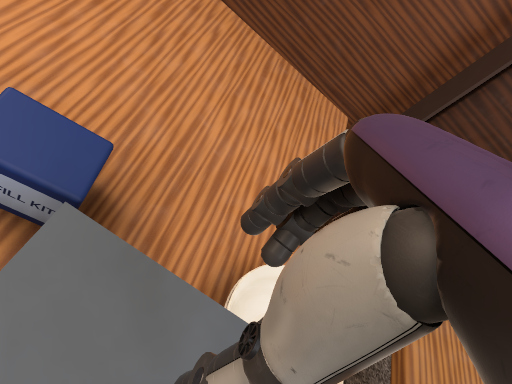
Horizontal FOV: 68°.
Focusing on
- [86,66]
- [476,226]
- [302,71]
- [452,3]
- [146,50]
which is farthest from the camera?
[302,71]

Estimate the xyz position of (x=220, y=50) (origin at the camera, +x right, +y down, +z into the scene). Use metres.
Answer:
(-0.076, -0.303, 0.811)

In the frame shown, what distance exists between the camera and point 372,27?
3.806ft

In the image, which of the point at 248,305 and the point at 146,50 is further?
the point at 146,50

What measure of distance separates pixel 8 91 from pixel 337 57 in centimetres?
106.6

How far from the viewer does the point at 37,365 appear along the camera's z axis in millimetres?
256

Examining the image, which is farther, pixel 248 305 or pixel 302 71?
pixel 302 71

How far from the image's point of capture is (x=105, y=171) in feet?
1.686

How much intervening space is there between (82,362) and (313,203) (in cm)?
20.3

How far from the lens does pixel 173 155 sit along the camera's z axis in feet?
1.962

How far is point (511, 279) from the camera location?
0.288ft

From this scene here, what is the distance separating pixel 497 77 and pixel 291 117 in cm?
62.3

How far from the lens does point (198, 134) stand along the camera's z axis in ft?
2.142

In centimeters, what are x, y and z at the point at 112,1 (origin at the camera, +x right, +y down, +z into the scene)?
(-25.8, -34.2, 68.0)

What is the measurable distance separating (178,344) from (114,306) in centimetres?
6.3

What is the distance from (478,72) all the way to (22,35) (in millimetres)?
1067

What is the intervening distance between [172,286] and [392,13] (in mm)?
1099

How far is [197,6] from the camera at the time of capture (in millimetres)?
837

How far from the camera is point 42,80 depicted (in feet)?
1.711

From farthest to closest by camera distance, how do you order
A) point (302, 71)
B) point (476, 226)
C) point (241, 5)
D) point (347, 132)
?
1. point (302, 71)
2. point (241, 5)
3. point (347, 132)
4. point (476, 226)

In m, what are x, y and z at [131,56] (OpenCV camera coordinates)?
(-0.212, -0.230, 0.645)

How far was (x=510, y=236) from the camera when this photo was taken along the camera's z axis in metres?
0.093

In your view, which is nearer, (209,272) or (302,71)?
(209,272)
